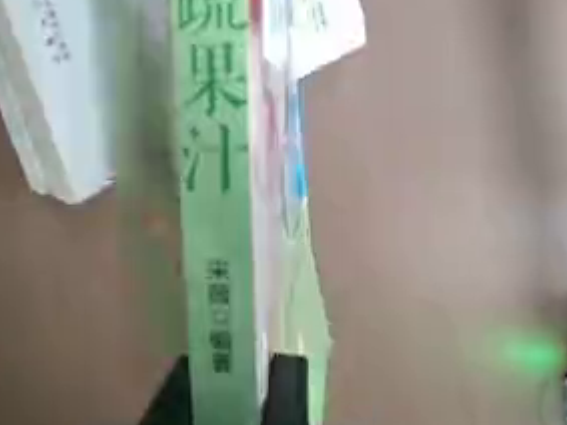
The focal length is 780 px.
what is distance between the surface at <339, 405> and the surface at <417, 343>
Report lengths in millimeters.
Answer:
Somewhere around 116 millimetres.
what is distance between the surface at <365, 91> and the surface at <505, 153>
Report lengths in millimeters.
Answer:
Somewhere around 258 millimetres.
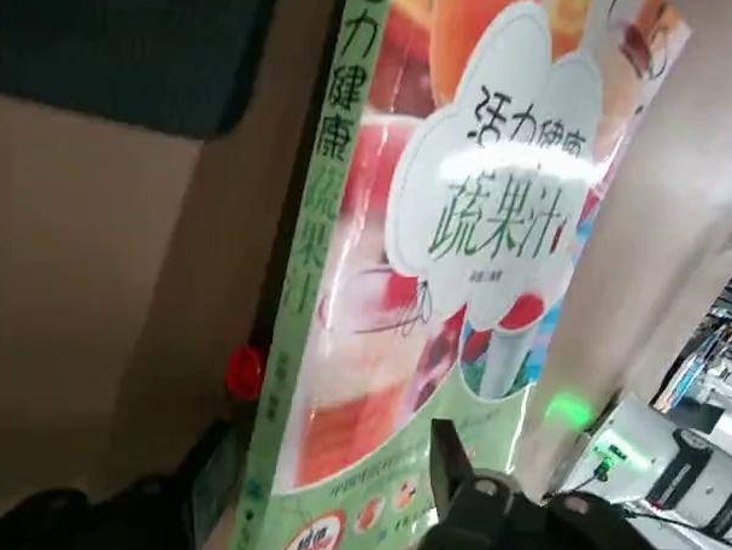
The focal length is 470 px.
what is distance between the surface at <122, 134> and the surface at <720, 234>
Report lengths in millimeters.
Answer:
Somewhere around 863 millimetres.
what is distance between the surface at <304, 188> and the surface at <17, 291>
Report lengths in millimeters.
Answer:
Somewhere around 69 millimetres.
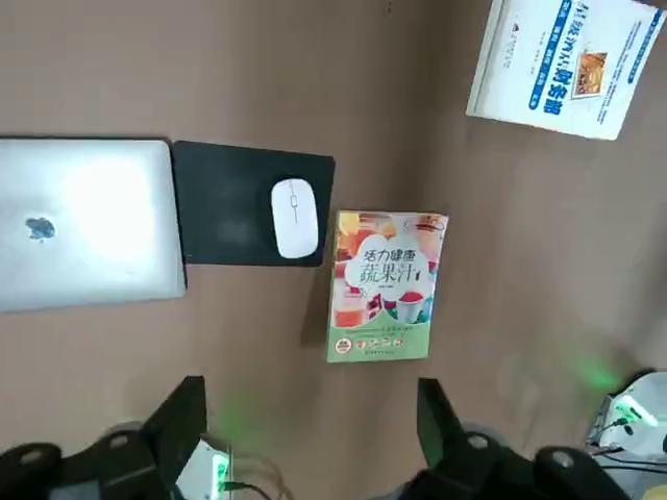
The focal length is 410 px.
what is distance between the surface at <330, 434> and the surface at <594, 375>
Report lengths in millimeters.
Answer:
Somewhere around 607 millimetres.
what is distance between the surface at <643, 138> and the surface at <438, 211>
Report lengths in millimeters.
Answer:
Somewhere around 383 millimetres.
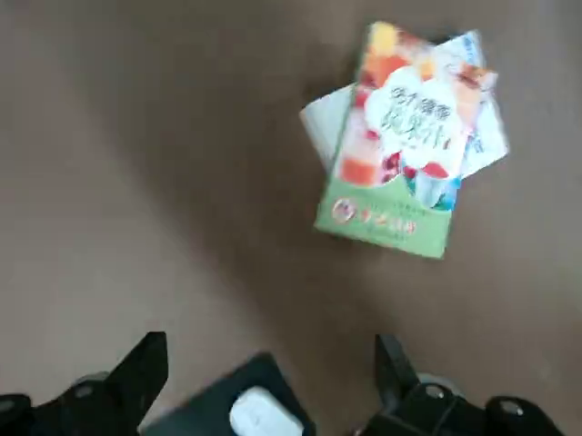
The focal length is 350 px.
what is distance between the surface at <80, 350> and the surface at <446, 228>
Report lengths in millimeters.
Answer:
Somewhere around 468 millimetres.
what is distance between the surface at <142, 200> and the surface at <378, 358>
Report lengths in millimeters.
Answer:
Somewhere around 340 millimetres.
